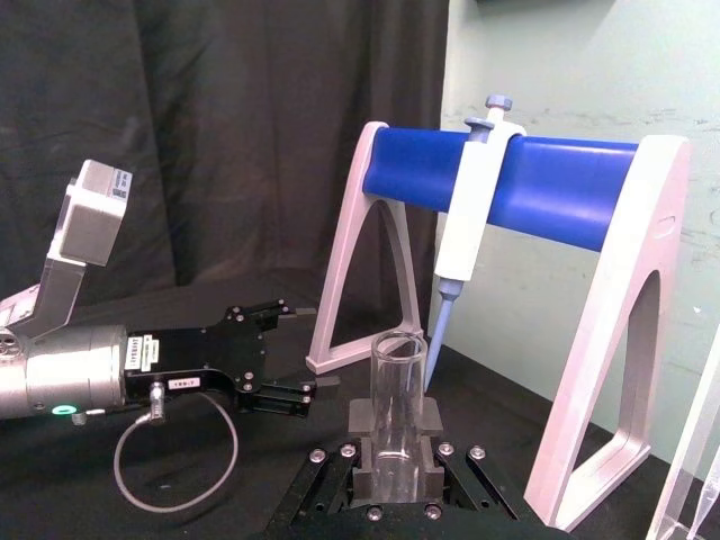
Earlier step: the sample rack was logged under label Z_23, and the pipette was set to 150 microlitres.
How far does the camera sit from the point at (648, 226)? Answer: 25.4 cm
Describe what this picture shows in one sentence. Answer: A gripper at the bottom of the view holds a clear upright tube in front of a white and blue stand with a pipette hanging on it, while another robot arm with a black gripper reaches in from the left against a dark curtain.
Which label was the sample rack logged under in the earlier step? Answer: Z_23
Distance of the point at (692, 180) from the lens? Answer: 58.2 cm
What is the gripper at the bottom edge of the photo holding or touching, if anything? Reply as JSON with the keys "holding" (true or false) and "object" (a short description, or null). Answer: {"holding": true, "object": "clear, open-topped cylindrical tube"}
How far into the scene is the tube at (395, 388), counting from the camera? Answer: 13.8 cm
